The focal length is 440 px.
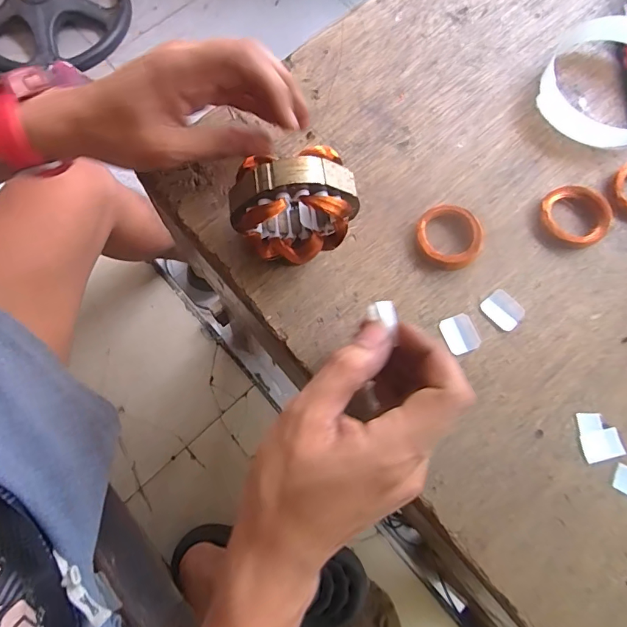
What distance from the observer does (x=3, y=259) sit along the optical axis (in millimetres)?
404

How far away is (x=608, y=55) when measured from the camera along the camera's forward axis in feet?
1.200

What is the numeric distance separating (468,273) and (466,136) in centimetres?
11.0

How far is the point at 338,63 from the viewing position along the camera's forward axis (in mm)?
344

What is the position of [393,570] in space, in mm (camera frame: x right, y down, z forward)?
(116, 386, 736)

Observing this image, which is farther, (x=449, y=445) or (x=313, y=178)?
(x=449, y=445)

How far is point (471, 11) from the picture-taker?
365mm

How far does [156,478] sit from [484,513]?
0.585m

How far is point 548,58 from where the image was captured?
360mm

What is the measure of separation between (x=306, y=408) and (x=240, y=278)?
0.370ft

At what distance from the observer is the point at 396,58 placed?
34.9 centimetres

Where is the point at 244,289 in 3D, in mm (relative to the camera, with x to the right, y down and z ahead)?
(-49, -18, 298)

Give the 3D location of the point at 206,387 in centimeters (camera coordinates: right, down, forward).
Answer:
(-18.7, 12.3, 76.0)

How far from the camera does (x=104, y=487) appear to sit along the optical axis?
44.0cm

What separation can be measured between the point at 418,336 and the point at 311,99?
21.9 centimetres

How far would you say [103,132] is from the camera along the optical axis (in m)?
0.244

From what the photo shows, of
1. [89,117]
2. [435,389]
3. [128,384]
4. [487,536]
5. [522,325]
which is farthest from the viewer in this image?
[128,384]

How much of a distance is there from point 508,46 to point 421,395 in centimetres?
31.5

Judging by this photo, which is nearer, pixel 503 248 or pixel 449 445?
pixel 449 445

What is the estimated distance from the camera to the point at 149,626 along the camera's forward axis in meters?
0.442

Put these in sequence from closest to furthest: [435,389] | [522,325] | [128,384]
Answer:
[435,389] → [522,325] → [128,384]

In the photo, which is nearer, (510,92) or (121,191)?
(510,92)

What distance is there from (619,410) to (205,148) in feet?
1.003
